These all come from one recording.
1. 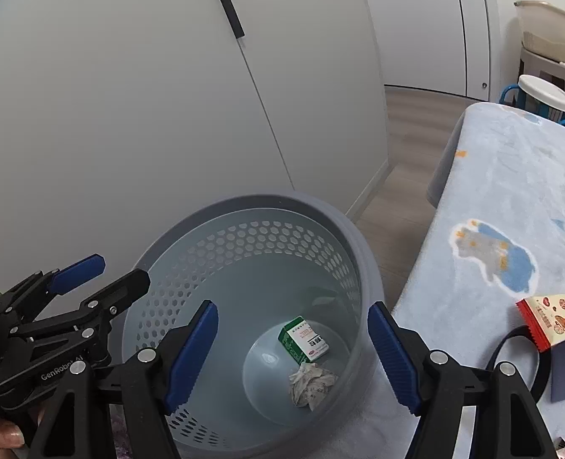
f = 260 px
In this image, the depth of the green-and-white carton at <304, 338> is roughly 376 mm.
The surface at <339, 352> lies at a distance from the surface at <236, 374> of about 176 mm.
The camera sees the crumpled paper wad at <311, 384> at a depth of 318 mm.
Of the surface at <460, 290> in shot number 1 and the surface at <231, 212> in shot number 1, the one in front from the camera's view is the surface at <460, 290> in shot number 1.
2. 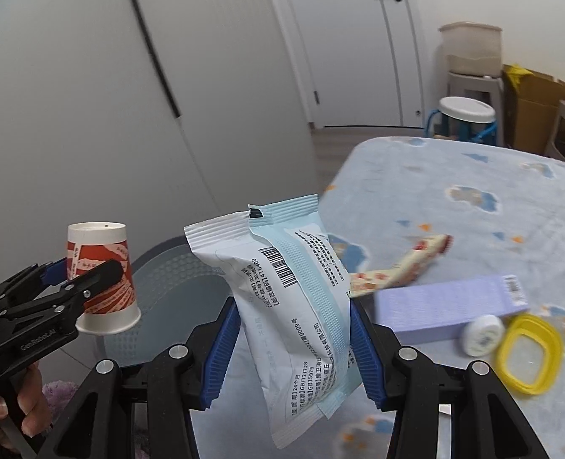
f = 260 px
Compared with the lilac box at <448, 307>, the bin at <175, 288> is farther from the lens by 272 mm.
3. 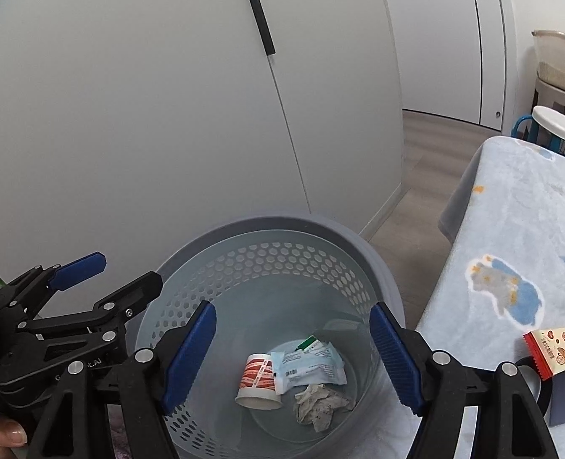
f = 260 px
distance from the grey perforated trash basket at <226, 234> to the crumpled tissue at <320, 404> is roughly 273 mm
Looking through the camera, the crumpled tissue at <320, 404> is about 306 mm away.
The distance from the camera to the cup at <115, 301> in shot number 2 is 165 mm.
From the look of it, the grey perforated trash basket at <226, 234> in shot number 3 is 298 mm from the camera.
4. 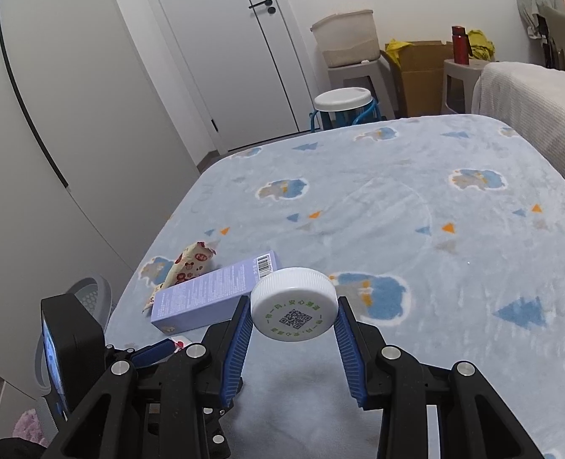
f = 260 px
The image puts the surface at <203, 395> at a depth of 62 mm.
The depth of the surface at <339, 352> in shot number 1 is 345 mm.
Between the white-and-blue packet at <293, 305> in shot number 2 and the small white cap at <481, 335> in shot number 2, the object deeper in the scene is the small white cap.
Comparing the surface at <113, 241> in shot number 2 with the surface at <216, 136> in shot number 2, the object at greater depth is the surface at <216, 136> in shot number 2.
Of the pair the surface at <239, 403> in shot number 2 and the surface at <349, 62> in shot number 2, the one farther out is the surface at <349, 62> in shot number 2.
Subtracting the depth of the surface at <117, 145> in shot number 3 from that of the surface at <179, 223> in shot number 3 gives 102 mm.
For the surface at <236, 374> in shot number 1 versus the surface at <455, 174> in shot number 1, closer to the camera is the surface at <455, 174> in shot number 1.
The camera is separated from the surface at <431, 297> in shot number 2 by 190 mm.
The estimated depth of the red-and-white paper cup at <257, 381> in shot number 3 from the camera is 333 mm.
